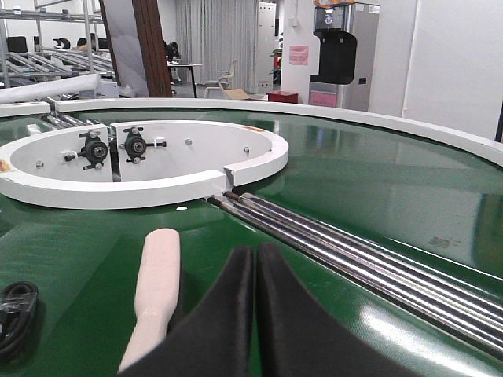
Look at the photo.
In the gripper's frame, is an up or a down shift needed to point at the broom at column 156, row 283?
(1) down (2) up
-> 1
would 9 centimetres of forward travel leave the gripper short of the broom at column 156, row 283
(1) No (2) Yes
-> 2
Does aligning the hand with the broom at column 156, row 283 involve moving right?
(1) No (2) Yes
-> 1
